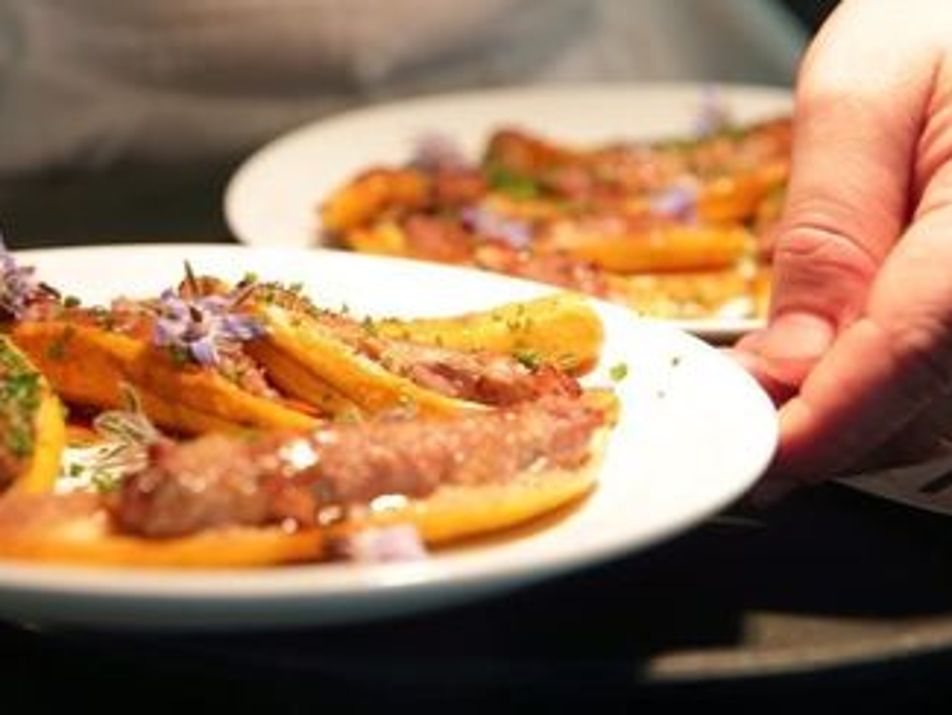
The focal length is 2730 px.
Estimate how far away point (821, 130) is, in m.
0.763
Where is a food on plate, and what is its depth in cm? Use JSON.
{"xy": [229, 420], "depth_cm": 69.0}
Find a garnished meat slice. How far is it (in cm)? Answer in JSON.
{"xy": [347, 467], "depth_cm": 63.1}
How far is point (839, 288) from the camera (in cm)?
73.7
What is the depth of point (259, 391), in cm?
69.9
